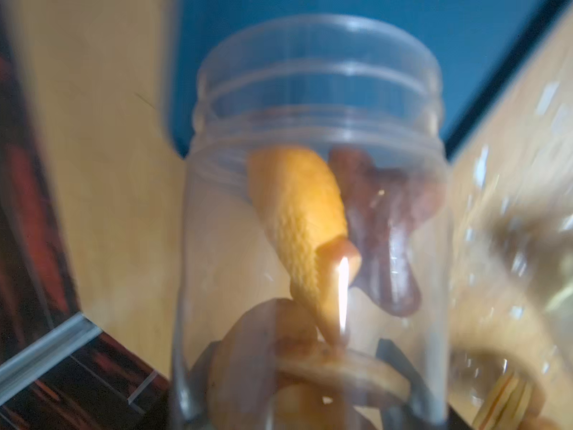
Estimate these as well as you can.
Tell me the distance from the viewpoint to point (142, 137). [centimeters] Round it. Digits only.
25

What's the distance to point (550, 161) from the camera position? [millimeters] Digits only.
137

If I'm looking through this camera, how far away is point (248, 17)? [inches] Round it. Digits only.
7

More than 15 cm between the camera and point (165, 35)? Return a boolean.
true

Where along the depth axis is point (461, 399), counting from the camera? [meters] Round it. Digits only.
0.22

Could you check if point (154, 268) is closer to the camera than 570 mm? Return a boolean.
true

